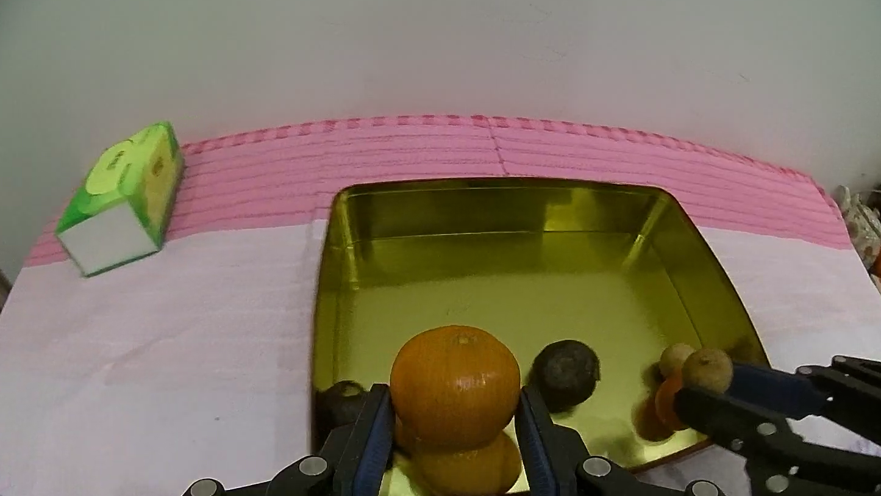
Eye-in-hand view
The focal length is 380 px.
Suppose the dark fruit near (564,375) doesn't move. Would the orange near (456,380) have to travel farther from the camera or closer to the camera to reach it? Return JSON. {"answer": "farther"}
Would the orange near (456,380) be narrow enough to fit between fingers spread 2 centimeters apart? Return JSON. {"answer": false}
